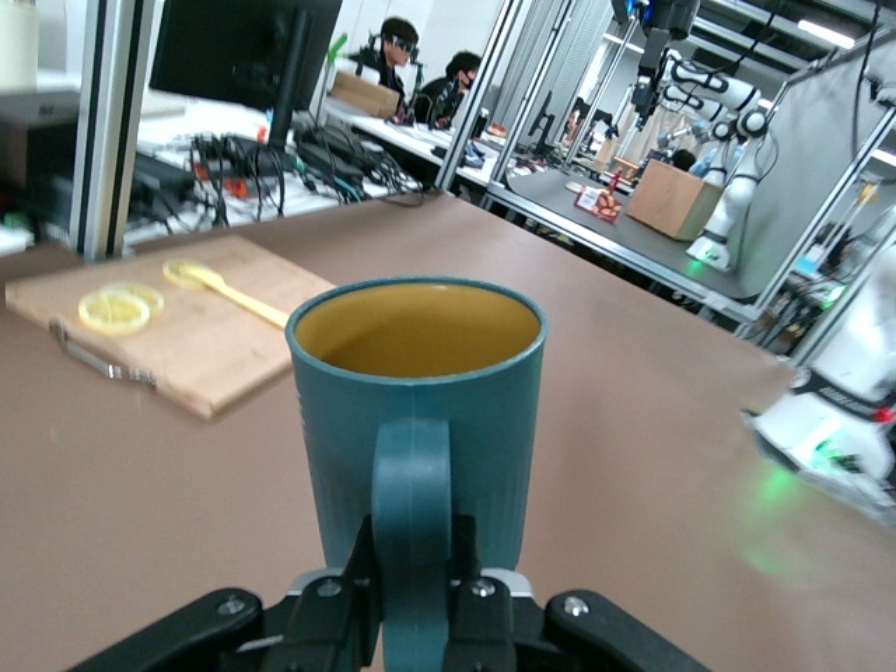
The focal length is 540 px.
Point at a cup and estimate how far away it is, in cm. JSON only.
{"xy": [434, 433], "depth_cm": 13.4}
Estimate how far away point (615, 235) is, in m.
2.301
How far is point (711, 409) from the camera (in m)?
0.988
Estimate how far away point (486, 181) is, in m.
2.180
